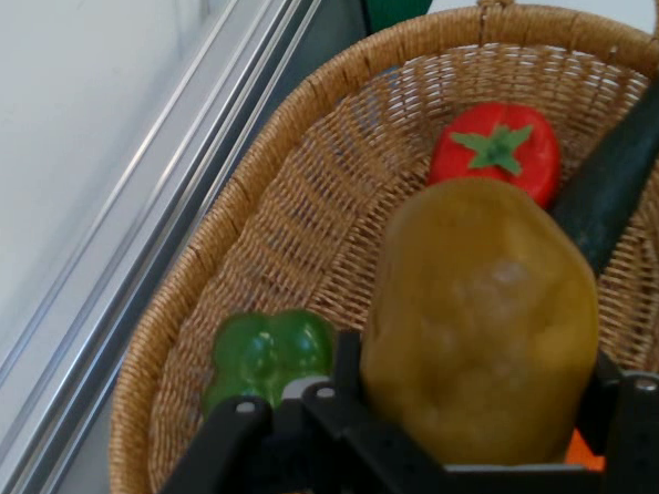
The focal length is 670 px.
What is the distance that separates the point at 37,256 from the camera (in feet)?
1.590

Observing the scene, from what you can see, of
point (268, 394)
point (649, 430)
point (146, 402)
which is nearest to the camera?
point (649, 430)

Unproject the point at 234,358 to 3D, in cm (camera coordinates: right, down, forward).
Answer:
(-4.2, 4.9, 29.8)

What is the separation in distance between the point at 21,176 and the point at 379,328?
387 mm

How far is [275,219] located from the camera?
15.00 inches

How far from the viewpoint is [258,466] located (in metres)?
0.130

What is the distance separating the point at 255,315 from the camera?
31.0 centimetres

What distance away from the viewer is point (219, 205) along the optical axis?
35.1cm

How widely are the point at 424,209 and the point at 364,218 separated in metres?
0.252

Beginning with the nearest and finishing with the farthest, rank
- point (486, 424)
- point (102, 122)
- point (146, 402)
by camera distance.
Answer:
1. point (486, 424)
2. point (146, 402)
3. point (102, 122)

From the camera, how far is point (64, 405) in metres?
0.448

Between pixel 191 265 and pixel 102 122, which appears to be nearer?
pixel 191 265

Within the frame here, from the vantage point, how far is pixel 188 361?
346 millimetres

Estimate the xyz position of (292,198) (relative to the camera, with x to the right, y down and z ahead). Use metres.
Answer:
(-0.021, -0.028, 0.388)

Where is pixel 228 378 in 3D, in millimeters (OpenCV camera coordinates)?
(-44, 58, 297)

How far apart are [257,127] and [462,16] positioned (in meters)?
0.231

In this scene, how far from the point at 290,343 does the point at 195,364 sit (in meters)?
0.076

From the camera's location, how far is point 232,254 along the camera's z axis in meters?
0.363

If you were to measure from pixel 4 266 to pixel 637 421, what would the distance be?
1.460 feet

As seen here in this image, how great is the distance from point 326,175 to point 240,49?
21.3 cm

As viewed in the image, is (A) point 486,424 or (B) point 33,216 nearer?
(A) point 486,424

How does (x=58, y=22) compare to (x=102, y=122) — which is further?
(x=102, y=122)

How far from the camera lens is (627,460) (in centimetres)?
10.7
